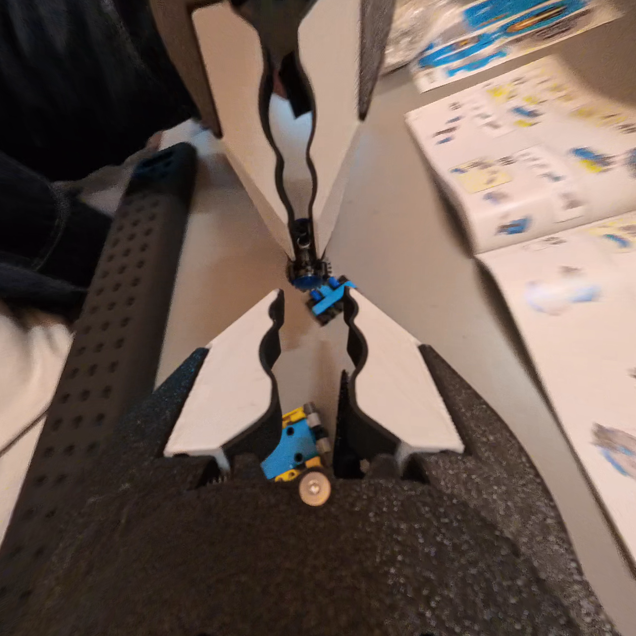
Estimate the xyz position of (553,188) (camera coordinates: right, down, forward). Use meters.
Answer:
(0.157, -0.086, 0.178)

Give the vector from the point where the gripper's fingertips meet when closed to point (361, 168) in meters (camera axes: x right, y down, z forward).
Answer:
(0.044, -0.134, 0.114)

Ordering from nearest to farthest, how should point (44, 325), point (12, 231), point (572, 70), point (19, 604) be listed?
point (19, 604) < point (572, 70) < point (12, 231) < point (44, 325)

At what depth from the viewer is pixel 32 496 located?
202 mm

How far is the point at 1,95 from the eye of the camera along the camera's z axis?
245mm

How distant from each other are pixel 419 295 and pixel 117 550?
196 millimetres

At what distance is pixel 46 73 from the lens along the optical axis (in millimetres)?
238

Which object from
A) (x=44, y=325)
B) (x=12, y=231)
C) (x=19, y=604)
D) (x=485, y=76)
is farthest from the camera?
(x=44, y=325)

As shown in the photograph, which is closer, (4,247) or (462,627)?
(462,627)

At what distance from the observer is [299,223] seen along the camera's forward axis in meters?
0.140

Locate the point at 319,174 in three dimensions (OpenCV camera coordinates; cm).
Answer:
(0.1, -6.6, 12.3)

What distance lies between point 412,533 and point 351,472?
130 millimetres

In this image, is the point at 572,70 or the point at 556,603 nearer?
the point at 556,603

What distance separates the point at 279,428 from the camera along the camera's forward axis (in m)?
0.077

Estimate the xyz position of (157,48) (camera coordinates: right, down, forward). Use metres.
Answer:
(-0.127, -0.213, 0.211)

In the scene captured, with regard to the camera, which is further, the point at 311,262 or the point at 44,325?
the point at 44,325

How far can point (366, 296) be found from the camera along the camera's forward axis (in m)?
0.211

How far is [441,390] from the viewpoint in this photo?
7.6cm

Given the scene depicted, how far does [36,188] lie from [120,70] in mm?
163

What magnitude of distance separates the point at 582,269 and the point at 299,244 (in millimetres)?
169

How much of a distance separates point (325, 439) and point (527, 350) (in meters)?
0.133

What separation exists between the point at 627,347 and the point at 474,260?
0.094m

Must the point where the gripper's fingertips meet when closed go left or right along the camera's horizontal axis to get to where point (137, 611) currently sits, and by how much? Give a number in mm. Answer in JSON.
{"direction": "left", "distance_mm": 25}

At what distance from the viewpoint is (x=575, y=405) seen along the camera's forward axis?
144 millimetres

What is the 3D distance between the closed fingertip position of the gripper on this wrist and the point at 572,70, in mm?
314

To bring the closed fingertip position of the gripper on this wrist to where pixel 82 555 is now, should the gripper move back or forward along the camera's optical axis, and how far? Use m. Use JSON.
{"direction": "back", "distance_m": 0.106}

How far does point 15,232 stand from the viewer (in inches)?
11.36
